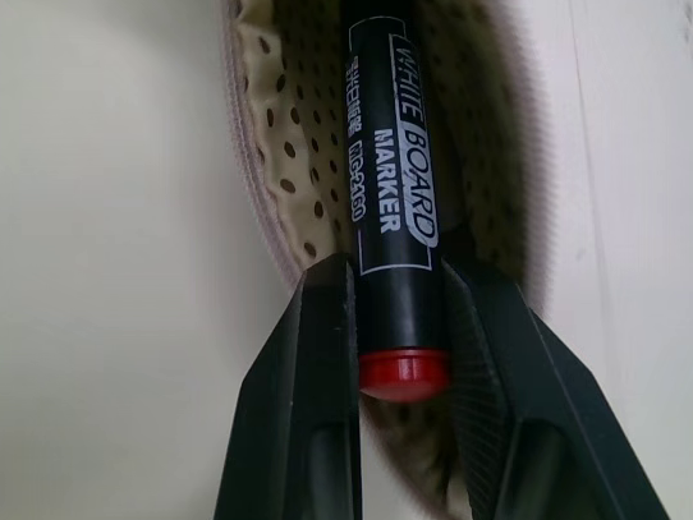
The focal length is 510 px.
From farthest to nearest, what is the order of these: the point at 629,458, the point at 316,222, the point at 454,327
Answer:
1. the point at 316,222
2. the point at 454,327
3. the point at 629,458

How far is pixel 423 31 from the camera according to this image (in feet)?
0.40

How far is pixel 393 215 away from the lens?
0.315 ft

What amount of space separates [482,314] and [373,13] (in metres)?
0.08

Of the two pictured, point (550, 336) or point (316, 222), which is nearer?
point (550, 336)

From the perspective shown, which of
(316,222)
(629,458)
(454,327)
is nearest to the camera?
(629,458)

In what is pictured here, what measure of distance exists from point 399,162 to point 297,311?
41 millimetres

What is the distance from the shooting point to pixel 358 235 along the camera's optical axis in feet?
0.32

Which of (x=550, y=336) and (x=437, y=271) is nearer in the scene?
(x=550, y=336)

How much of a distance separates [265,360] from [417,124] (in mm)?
62

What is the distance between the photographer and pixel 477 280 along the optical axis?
0.269 feet

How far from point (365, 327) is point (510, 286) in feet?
0.08

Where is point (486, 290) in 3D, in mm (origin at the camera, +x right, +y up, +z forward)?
(22, -5, 79)

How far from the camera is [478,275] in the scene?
8.4cm

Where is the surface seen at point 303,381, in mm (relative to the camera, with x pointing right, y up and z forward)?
(-5, -15, 65)

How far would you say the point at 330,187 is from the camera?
0.387ft

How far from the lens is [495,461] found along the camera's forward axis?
0.06 m

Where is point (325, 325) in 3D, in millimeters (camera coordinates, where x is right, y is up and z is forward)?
(-3, -9, 72)

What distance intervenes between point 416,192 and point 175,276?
0.225 feet

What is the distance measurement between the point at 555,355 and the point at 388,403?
0.05 metres

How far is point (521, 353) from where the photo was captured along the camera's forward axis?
66 millimetres

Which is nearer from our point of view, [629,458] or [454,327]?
[629,458]

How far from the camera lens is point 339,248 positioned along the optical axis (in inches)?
4.59
